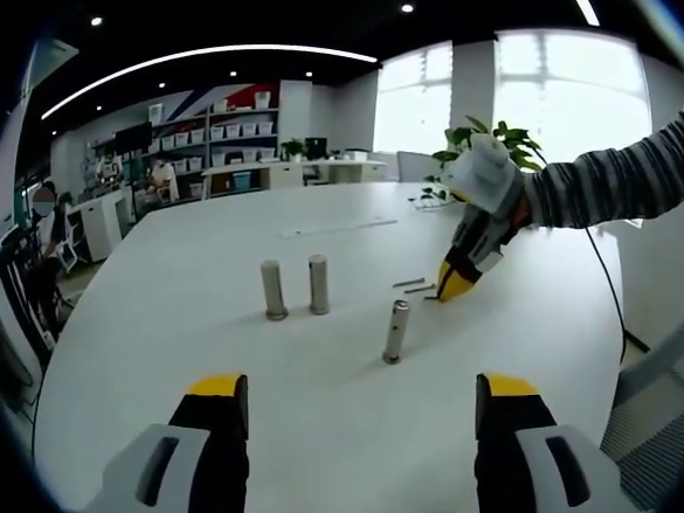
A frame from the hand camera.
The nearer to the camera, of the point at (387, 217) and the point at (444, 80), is the point at (387, 217).
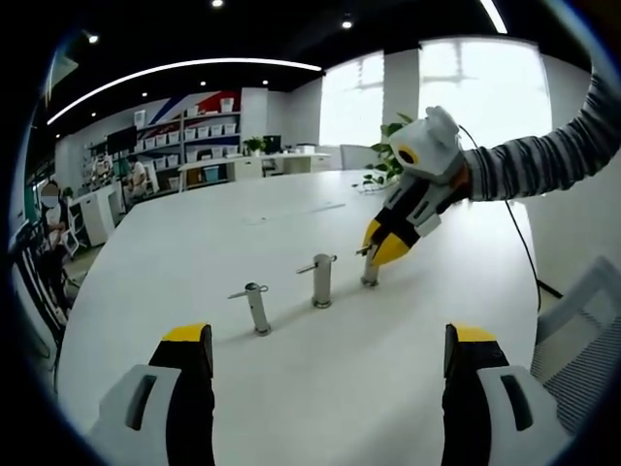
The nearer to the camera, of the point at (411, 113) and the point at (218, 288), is the point at (218, 288).
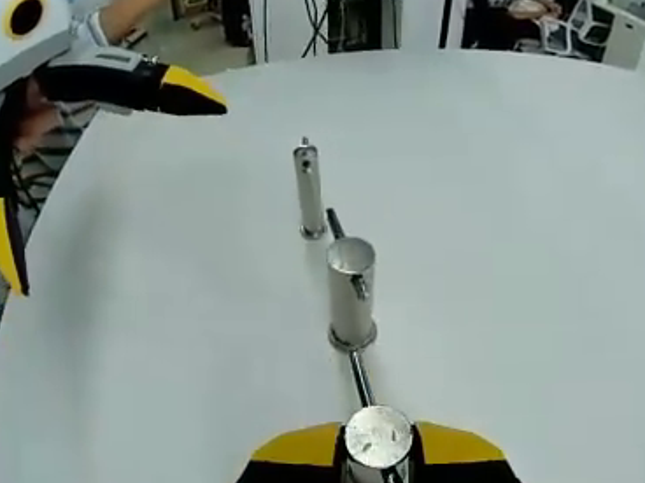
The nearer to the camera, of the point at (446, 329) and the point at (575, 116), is the point at (446, 329).
